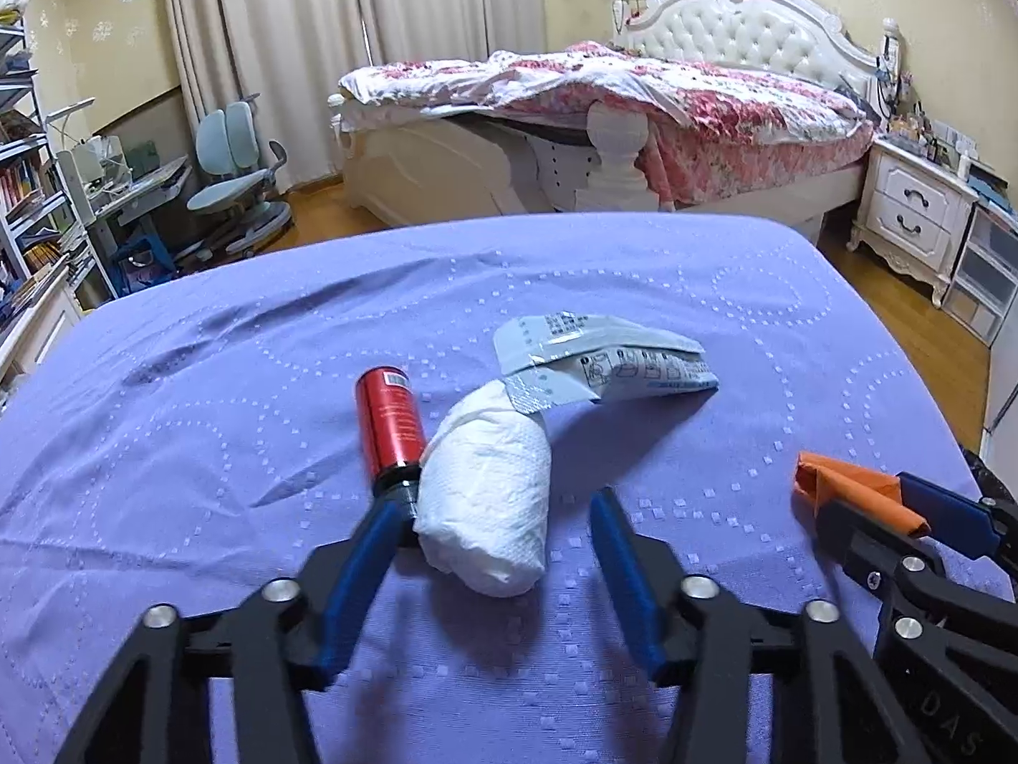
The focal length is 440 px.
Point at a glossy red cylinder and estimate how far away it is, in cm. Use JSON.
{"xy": [390, 426], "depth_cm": 15.1}
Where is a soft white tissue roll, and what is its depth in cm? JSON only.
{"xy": [487, 494], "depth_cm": 10.7}
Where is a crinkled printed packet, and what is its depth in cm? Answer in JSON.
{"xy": [609, 364], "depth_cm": 13.6}
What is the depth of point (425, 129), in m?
1.021
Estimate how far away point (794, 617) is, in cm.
6.4
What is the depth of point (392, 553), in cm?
10.8
